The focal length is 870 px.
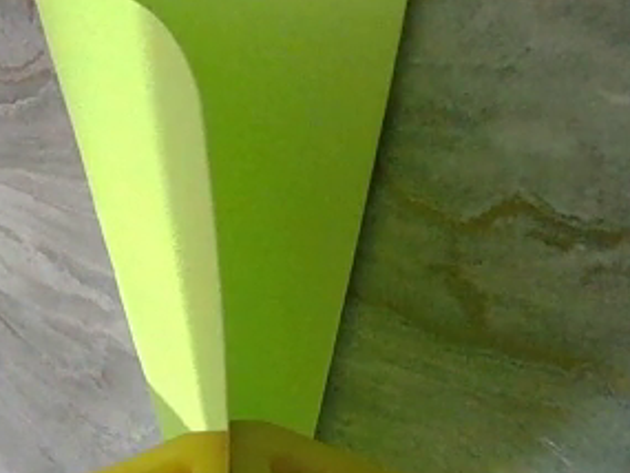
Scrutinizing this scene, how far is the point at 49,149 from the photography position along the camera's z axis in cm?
17.0

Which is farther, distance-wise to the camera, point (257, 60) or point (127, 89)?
point (127, 89)

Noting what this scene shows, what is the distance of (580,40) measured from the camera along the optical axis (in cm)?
7.3

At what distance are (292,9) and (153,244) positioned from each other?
0.06 meters

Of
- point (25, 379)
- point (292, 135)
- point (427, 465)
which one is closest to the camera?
point (292, 135)

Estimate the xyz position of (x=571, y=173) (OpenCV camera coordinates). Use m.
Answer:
(0.023, -0.006, 0.081)

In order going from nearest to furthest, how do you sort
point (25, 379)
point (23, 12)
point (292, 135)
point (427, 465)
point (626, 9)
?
point (626, 9), point (292, 135), point (427, 465), point (23, 12), point (25, 379)

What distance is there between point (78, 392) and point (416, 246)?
15.3 cm

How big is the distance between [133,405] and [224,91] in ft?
0.41

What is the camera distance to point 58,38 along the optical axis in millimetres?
136

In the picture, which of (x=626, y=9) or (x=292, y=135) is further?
(x=292, y=135)

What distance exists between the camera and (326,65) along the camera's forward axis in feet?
0.29

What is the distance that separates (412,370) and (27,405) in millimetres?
202

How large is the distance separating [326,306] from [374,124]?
28 mm

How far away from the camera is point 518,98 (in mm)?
81

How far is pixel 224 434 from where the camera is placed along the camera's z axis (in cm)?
9.0

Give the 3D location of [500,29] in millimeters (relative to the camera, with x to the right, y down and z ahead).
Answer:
(17, -19, 79)

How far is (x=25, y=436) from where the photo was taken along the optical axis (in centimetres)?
30.2

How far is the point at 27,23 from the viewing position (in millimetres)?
151

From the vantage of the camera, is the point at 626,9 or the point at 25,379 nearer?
the point at 626,9

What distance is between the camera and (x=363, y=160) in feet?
0.32

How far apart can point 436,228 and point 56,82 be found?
8.7cm

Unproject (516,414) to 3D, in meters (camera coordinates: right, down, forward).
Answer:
(0.022, 0.020, 0.102)
